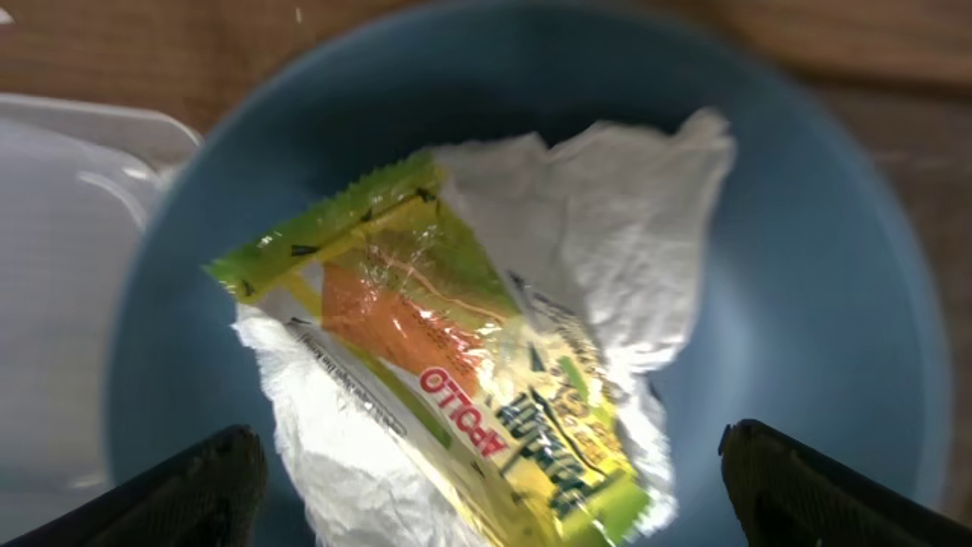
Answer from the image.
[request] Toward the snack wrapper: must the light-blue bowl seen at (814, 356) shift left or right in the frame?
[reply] Left.
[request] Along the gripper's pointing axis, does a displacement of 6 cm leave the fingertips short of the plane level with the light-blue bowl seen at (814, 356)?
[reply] Nope.
